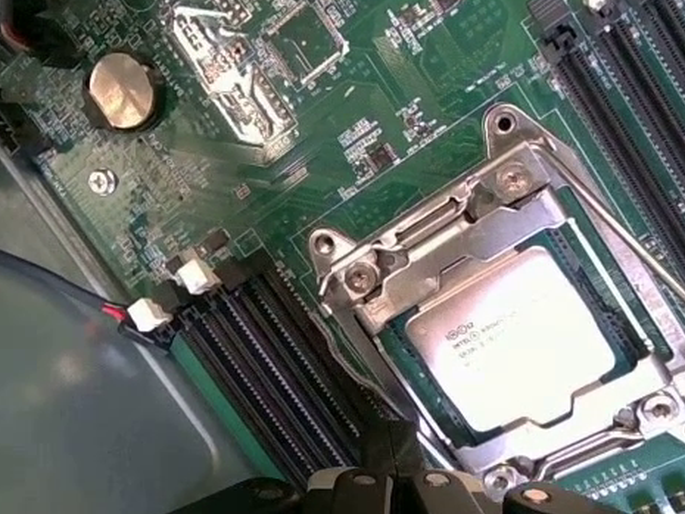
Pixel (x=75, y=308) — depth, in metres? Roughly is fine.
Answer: 0.16 m
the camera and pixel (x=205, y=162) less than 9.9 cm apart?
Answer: No
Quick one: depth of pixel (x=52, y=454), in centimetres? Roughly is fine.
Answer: 13 cm
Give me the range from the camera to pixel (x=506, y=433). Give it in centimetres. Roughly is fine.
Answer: 16 cm
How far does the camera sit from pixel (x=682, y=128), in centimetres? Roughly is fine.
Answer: 13 cm
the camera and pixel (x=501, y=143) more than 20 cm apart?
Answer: No
